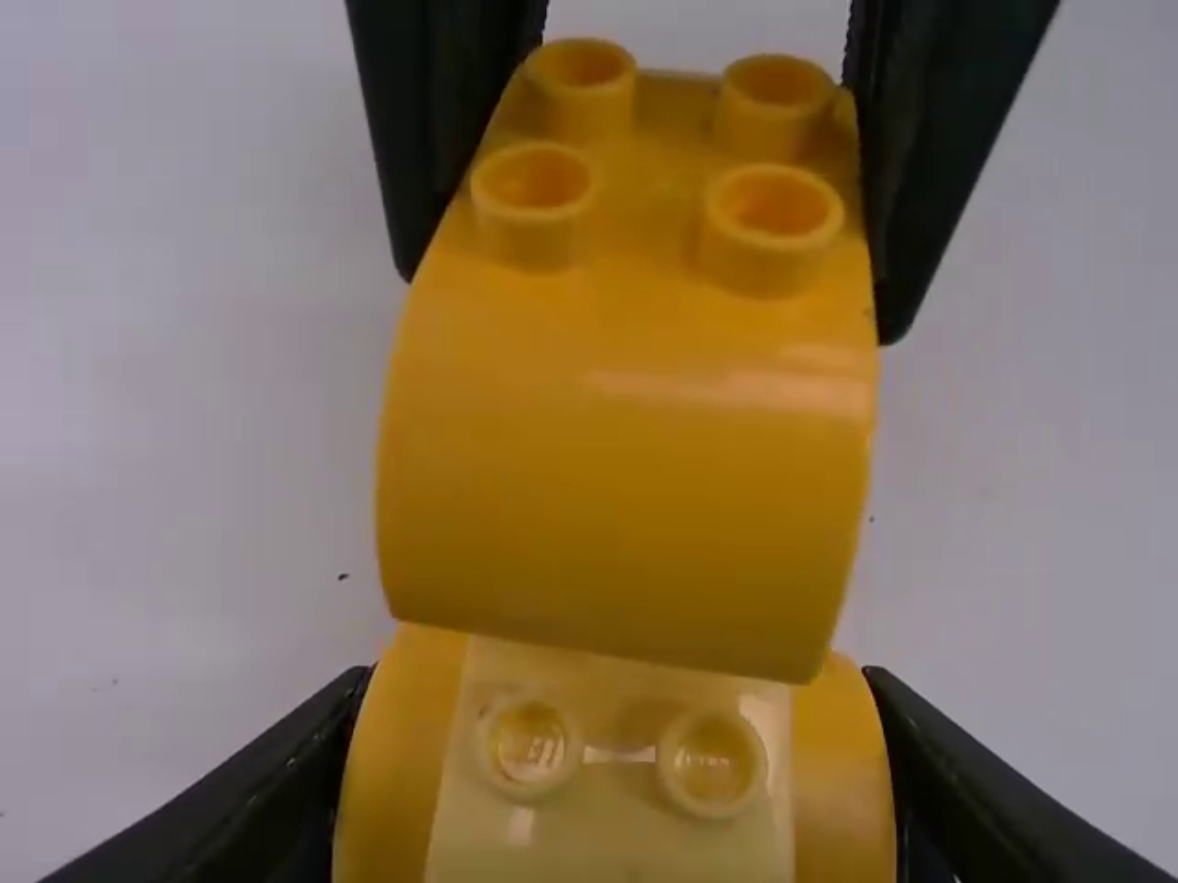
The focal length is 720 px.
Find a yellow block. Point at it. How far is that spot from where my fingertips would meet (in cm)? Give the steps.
Where the fingertips would meet: pixel (608, 709), depth ~ 9.5 cm
Yellow block: pixel (628, 424), depth ~ 4.7 cm
Forward = object depth - fingertip depth = 4.7 - 9.5 = -4.8 cm
Right of the fingertips ~ 0.1 cm
Down from the fingertips ~ -3.6 cm
Distance = sqrt(forward**2 + right**2 + down**2) = sqrt((-4.8)**2 + 0.1**2 + (-3.6)**2) = 6.0 cm
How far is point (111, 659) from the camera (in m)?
0.108
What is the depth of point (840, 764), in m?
0.068
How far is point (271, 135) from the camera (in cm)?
17.2
